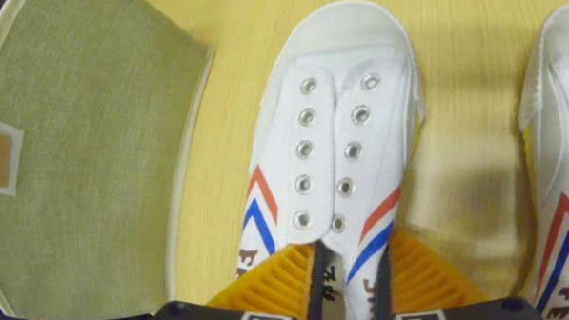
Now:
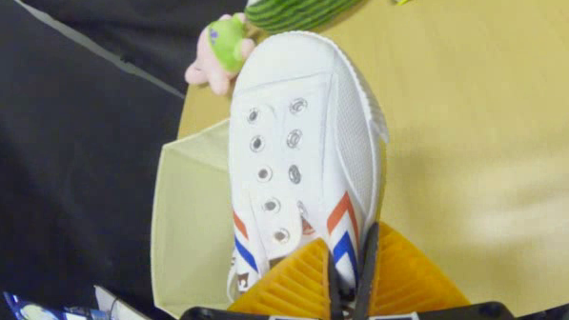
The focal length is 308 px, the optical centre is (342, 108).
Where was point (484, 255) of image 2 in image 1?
hidden
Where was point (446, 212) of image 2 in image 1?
hidden
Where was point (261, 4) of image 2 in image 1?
out of view
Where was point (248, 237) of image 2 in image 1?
moved
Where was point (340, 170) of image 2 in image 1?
moved
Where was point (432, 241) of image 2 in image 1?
hidden
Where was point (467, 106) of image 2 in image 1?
[462, 17]
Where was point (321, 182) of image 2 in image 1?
moved
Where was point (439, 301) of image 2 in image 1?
on the gripper
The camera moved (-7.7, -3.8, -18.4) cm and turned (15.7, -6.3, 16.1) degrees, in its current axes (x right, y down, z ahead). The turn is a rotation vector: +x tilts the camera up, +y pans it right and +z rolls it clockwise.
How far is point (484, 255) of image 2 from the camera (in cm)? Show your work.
Match in image 1: hidden, so can't triangulate
Depth by eye ≈ 28.4 cm
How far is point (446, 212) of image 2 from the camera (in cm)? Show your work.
Match in image 1: hidden, so can't triangulate
Depth by eye ≈ 33.4 cm
